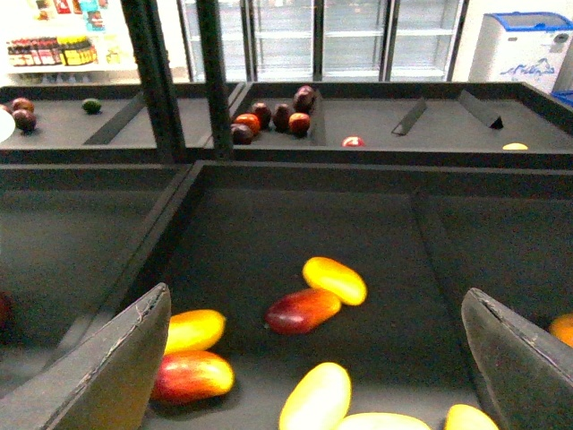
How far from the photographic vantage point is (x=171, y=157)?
2.932ft

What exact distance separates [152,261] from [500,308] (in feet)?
2.08

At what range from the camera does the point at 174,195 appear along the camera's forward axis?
80.6 cm

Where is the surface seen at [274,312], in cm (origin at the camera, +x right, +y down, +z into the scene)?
(-1.9, 14.1, 54.0)

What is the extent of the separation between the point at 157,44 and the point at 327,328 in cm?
68.5

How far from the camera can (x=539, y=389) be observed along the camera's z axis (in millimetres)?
74

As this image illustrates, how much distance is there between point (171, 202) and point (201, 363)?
0.41 meters

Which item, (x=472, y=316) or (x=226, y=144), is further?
(x=226, y=144)

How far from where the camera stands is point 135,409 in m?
0.08

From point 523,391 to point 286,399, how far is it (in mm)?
438

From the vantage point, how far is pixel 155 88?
0.80 metres

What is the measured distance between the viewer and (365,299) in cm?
61.4

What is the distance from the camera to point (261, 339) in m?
0.55

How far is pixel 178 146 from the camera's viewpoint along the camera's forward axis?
893mm

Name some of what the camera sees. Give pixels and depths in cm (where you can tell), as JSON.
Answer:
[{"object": "red mango", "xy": [303, 310], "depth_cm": 54.1}, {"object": "yellow-orange mango", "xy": [333, 280], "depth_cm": 60.2}, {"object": "small dark green fruit", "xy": [92, 107]}]

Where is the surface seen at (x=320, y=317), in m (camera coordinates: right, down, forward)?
(0.053, 0.152, 0.552)

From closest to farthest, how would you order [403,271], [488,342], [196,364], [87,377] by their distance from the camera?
[87,377] < [488,342] < [196,364] < [403,271]

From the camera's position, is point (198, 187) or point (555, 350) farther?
point (198, 187)
